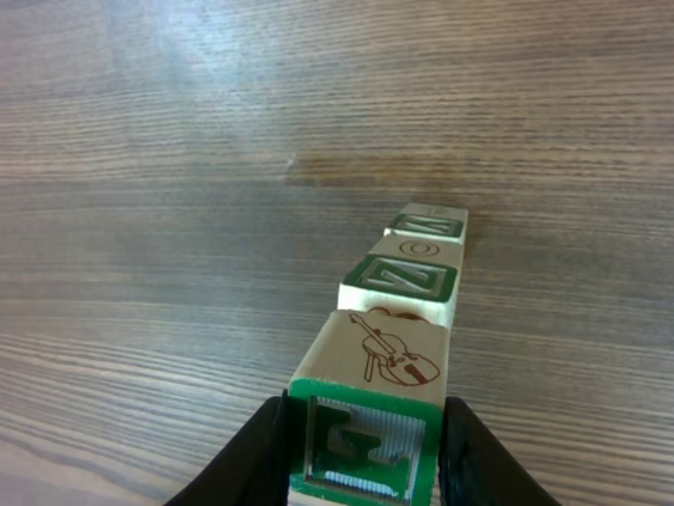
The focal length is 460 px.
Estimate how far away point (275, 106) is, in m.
0.242
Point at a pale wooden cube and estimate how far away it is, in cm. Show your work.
Position in the image: (424, 219)
Edge pixels: (396, 217), (466, 226)
Size in the image = √((466 − 396)² + (226 − 217)²) = 71 px
Real size ≈ 3.0 cm
Depth = focal length × real size / size in the image = 460 × 3.0 / 71 = 19.4 cm
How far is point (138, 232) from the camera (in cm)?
29.1
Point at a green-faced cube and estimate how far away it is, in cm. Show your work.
Position in the image: (368, 378)
Edge pixels: (289, 401), (441, 417)
Size in the image = √((441 − 289)² + (417 − 401)²) = 153 px
Real size ≈ 2.9 cm
Depth = focal length × real size / size in the image = 460 × 2.9 / 153 = 8.7 cm
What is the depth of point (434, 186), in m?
0.230
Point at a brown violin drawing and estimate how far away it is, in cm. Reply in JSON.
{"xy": [406, 367], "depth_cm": 9.4}
